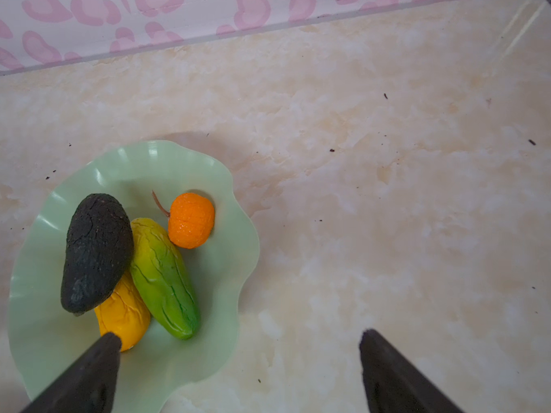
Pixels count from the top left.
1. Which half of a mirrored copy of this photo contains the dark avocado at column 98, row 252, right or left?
right
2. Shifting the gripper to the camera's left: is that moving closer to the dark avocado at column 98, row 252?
yes
